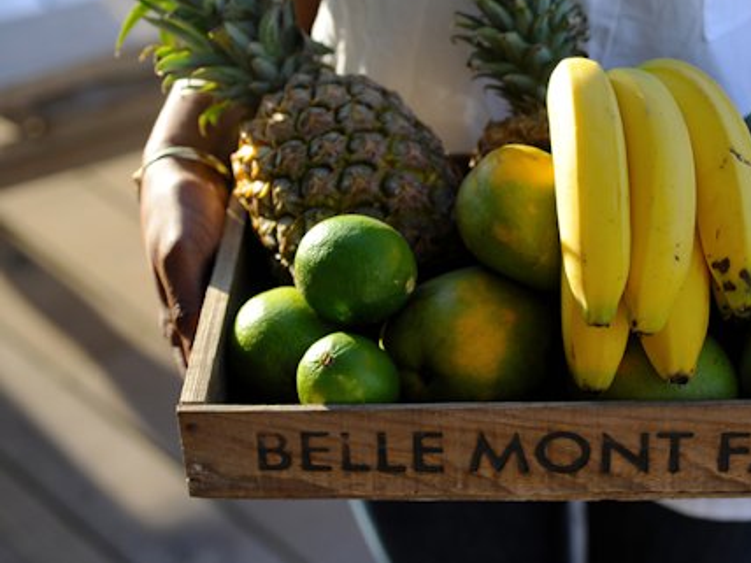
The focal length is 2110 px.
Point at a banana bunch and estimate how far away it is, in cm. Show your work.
Location: (653, 213)
Edges: (646, 62), (664, 377)
Size in the image = sqrt((664 - 646)^2 + (377 - 62)^2) = 316 px
Real size: about 17.6 cm
Distance = focal length * real size / size in the image = 2110 * 17.6 / 316 = 117.5 cm
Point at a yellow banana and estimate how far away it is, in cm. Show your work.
Location: (588, 186)
Edges: (578, 57), (602, 323)
Size in the image = sqrt((602 - 578)^2 + (323 - 57)^2) = 267 px
Real size: about 14.7 cm
Distance = focal length * real size / size in the image = 2110 * 14.7 / 267 = 116.2 cm
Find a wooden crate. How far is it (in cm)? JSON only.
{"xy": [571, 437], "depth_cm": 117.2}
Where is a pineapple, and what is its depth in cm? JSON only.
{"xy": [276, 79], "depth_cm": 141.4}
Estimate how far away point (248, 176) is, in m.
1.353
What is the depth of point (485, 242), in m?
1.227
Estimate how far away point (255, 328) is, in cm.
123.0
